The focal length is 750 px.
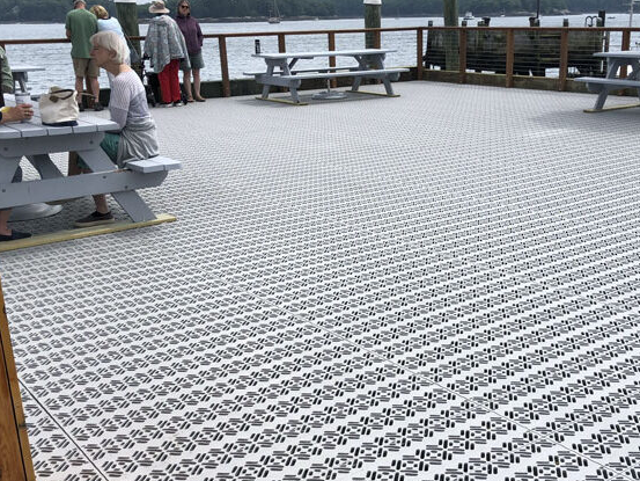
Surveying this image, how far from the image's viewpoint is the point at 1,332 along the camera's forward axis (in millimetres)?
1673

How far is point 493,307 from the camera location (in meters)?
3.18

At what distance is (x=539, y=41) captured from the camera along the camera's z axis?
1267cm

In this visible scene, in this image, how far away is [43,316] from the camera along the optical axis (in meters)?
3.28

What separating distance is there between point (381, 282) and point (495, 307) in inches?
23.3

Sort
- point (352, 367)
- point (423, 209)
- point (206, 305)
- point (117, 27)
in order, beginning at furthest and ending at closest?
1. point (117, 27)
2. point (423, 209)
3. point (206, 305)
4. point (352, 367)

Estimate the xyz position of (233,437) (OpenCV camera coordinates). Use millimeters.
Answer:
(-264, 601, 2325)

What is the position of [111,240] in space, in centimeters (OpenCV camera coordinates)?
(-119, 0, 440)

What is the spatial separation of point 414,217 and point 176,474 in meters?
2.74

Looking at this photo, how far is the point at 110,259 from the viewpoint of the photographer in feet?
13.3

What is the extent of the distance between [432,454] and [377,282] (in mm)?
1434

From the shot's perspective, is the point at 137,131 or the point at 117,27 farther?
the point at 117,27

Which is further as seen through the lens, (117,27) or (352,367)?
(117,27)

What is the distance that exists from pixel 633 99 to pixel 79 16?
7.58 meters

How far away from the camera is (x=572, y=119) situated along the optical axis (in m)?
8.36

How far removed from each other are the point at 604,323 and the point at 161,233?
8.52ft

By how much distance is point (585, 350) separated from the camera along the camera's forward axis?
9.04 feet

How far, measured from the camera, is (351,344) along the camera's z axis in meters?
2.90

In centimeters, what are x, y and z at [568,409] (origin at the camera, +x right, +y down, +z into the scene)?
(80, 54, 236)

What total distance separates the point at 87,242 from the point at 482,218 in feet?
7.57

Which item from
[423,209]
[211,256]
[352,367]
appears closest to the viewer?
[352,367]

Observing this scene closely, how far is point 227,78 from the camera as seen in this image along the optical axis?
11.8 m

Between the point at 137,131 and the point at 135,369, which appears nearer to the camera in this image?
the point at 135,369
